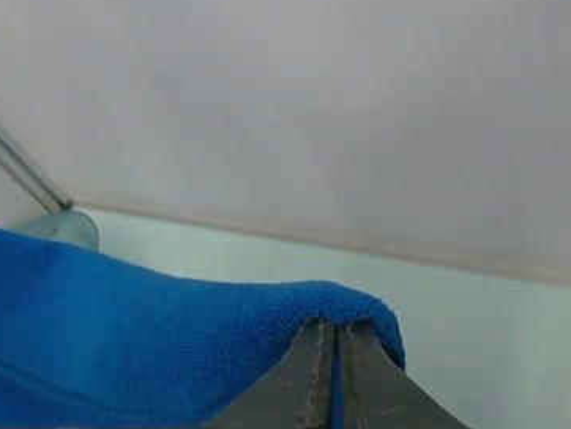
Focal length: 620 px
[request] Is the point at (250,103) nearer the camera than the point at (169,186), or is it the reverse?
A: the point at (169,186)
B: the point at (250,103)
[reply] B
[request] hey which is further back, the point at (43,7) or the point at (549,425)
A: the point at (549,425)
B: the point at (43,7)
[reply] B
[request] need distance the point at (250,103) to the point at (412,196)
A: 4.3 inches
B: 6.3 inches
C: 2.0 inches
D: 3.0 inches
[reply] B
[request] For the point at (234,196) and the point at (532,150), how much farther from the camera is the first?
A: 24.3 inches
B: 9.2 inches
C: 15.0 inches
[reply] B
[request] How much distance separates the camera from the point at (412,196)?
A: 64.4 inches
B: 21.7 inches
C: 37.4 inches
D: 12.6 inches
[reply] B
[request] How far are the point at (532,150) and the point at (234,196) from each other?
A: 6.0 inches
B: 13.0 inches
C: 2.8 inches
[reply] B
